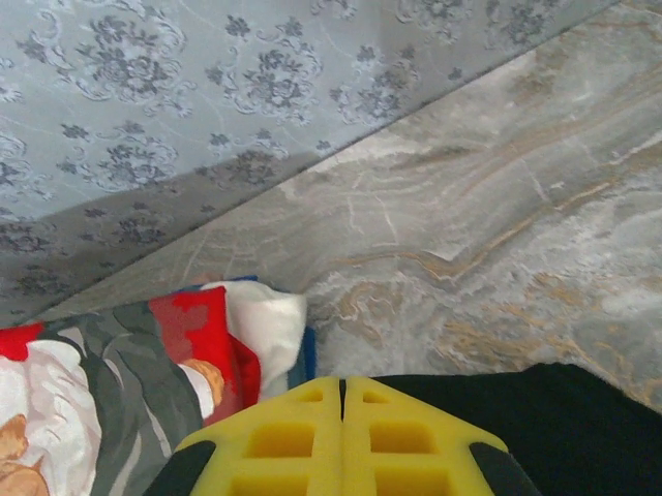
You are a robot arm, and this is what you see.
what is distance of the spot at pixel (370,197) to the camera
Answer in inches. Write numbers in words.
Answer: Thirteen inches.
Can you tell how far the spot at pixel (214,255) is from the camera, in inches? Write numbers in words.
Answer: Fourteen inches.
Depth to the spot at pixel (446,17), please. Answer in inches. Write numbers in words.
Answer: Ten inches.
Given 6 inches, is the spot at pixel (597,364) nearer the camera than that? Return a boolean.
Answer: False
Taking depth into account, what's the distance between the spot at pixel (535,324) and the spot at pixel (372,390), in inches? Write numbers in words.
Answer: Eight inches.
